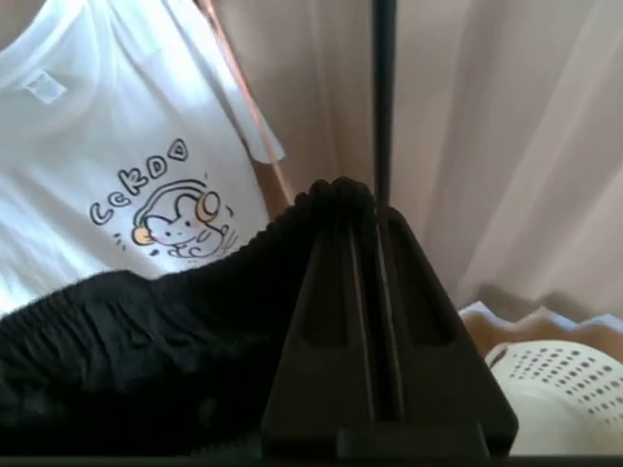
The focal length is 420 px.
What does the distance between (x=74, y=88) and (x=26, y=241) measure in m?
0.191

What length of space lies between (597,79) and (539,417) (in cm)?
92.7

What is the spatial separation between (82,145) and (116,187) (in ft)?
0.265

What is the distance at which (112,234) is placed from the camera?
2.140ft

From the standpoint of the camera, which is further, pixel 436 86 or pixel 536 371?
pixel 536 371

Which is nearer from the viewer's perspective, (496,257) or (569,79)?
(569,79)

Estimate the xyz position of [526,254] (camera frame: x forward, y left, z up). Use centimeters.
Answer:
(101.9, -53.0, -5.3)

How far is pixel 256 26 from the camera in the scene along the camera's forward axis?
58.0cm

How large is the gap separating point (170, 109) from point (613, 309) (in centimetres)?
126.5

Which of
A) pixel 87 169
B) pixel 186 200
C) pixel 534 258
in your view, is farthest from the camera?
pixel 534 258

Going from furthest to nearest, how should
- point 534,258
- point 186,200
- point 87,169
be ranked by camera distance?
point 534,258, point 186,200, point 87,169

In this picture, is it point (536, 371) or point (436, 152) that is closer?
point (436, 152)

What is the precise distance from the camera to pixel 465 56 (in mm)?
599

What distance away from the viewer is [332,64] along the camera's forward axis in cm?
62.7

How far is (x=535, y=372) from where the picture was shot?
1.095m

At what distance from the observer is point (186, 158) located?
64.7cm

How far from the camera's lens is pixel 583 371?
3.288ft

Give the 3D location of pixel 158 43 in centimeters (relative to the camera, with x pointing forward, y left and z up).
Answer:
(54.2, 19.3, 24.1)

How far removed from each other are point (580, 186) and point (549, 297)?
1.759 feet

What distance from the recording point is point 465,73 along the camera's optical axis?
621mm

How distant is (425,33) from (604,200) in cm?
51.5

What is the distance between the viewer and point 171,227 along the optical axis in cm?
70.1

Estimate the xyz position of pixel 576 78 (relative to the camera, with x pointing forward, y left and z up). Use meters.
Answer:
(0.574, -0.373, 0.218)
